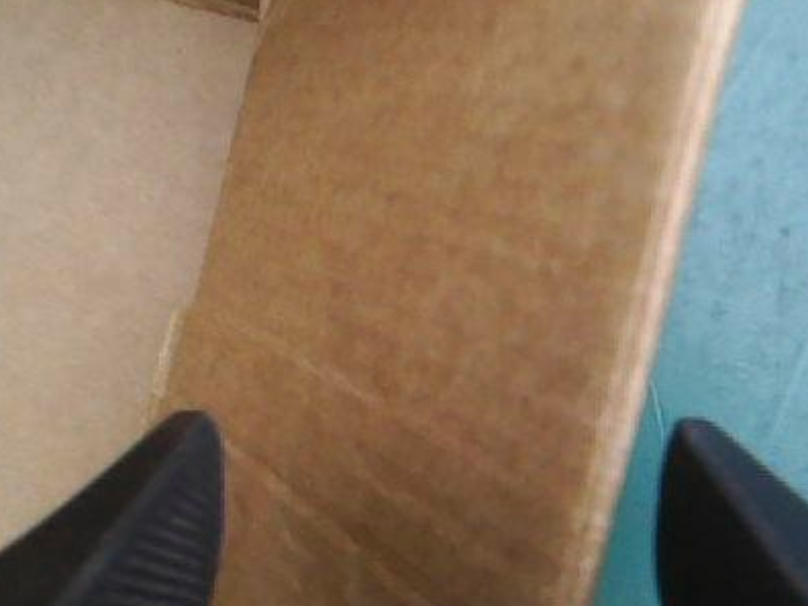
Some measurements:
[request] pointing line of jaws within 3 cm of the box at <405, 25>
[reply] No
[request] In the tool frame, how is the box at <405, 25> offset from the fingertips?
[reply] Left by 0.4 cm; up by 5.1 cm; forward by 3.1 cm
